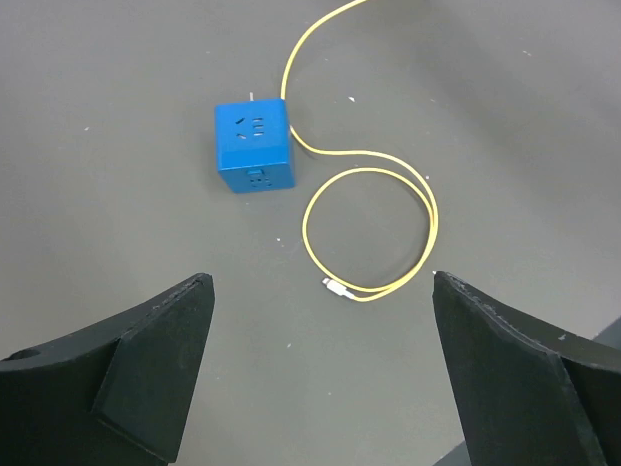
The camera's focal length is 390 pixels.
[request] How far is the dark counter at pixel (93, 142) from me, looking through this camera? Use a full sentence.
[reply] From the look of it, the dark counter at pixel (93, 142) is 388 millimetres from the camera.
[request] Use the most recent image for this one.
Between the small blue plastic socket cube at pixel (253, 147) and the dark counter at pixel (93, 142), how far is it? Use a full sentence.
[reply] Measured point to point, the dark counter at pixel (93, 142) and the small blue plastic socket cube at pixel (253, 147) are 187 millimetres apart.
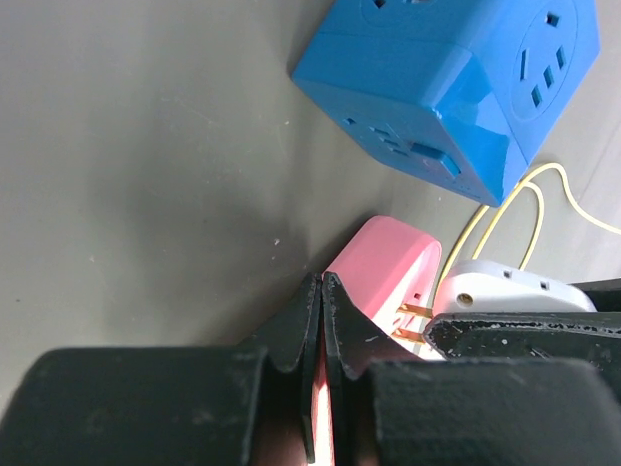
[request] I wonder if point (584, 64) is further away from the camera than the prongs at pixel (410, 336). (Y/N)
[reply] N
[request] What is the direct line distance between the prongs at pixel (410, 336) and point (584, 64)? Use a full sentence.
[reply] The estimated distance from point (584, 64) to the prongs at pixel (410, 336) is 117 millimetres.
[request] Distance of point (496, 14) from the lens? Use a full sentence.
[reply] In camera coordinates, point (496, 14) has a depth of 84 millimetres.
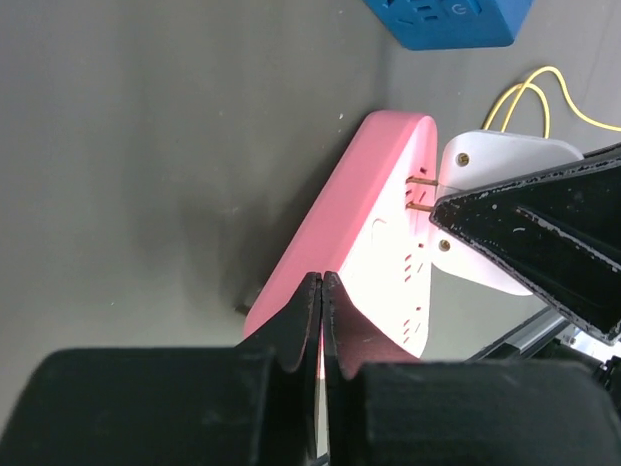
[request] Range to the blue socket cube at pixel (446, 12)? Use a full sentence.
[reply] The depth of the blue socket cube at pixel (446, 12) is 157 millimetres.
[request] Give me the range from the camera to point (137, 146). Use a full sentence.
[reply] The depth of point (137, 146) is 136 millimetres.
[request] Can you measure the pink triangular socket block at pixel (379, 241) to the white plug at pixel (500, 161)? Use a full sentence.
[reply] Between the pink triangular socket block at pixel (379, 241) and the white plug at pixel (500, 161), the distance is 59 millimetres.
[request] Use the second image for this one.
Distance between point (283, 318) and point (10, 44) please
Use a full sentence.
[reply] The straight-line distance between point (283, 318) and point (10, 44) is 85 millimetres.
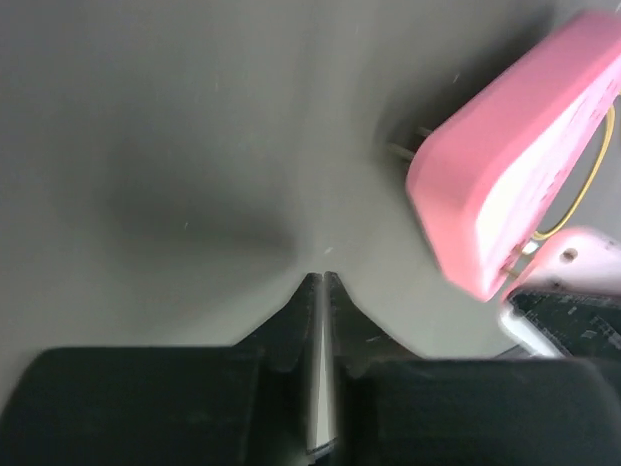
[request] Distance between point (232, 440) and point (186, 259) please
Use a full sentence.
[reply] Between point (232, 440) and point (186, 259), the distance is 102 millimetres.
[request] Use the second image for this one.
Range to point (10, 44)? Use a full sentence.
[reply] The depth at point (10, 44) is 84 millimetres.
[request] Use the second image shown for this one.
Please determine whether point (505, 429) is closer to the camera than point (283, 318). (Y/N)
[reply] Y
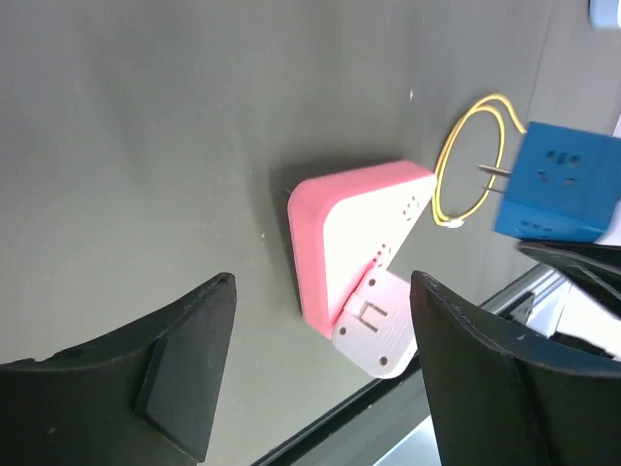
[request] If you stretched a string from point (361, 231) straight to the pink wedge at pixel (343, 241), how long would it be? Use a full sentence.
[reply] Going straight from point (361, 231) to the pink wedge at pixel (343, 241) covers 17 millimetres.
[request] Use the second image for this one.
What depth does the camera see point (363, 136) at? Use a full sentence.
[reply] The estimated depth of point (363, 136) from the camera is 137 millimetres.
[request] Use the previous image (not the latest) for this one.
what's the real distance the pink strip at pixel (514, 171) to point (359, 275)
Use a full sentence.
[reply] The pink strip at pixel (514, 171) and point (359, 275) are 85 millimetres apart.
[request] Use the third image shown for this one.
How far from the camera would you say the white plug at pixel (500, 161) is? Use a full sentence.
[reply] The range from the camera to the white plug at pixel (500, 161) is 155 millimetres.
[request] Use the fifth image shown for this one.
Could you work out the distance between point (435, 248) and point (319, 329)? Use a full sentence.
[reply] The distance separating point (435, 248) and point (319, 329) is roughly 175 millimetres.
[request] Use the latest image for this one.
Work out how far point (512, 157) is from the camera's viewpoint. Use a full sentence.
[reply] Along the camera's viewing axis, point (512, 157) is 433 millimetres out.
